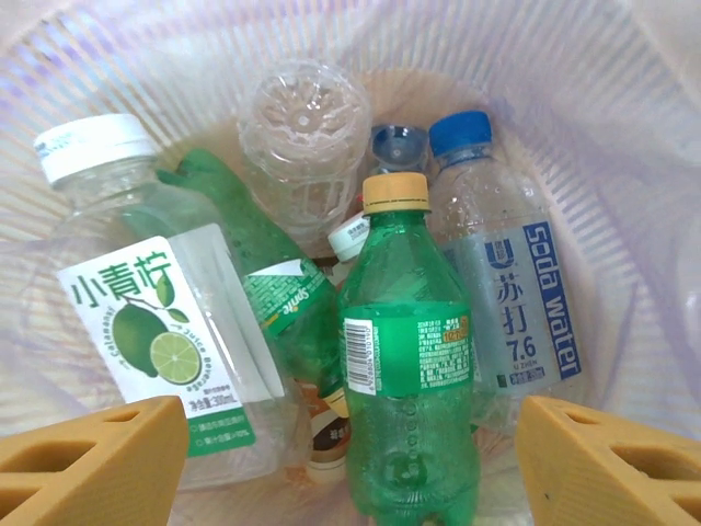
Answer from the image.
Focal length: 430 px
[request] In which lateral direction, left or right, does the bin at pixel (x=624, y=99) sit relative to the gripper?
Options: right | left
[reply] right
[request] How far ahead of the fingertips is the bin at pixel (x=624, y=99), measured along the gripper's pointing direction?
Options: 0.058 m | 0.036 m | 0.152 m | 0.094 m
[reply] 0.094 m
